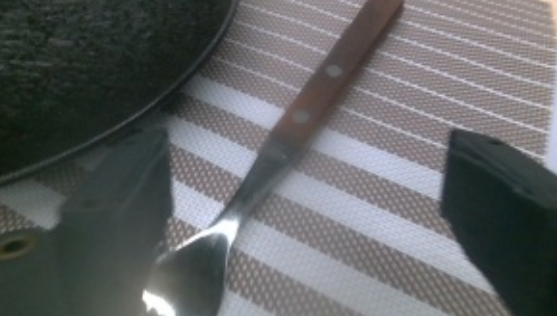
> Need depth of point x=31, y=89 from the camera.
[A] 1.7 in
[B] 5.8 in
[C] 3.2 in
B
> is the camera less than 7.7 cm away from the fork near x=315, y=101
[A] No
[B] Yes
A
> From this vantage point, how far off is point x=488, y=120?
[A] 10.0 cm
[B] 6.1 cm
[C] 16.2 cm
C
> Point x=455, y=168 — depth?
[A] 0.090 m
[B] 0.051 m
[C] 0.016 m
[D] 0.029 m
A
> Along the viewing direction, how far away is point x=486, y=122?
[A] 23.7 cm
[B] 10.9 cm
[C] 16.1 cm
C
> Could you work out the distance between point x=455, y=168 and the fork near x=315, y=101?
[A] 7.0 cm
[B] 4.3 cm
A
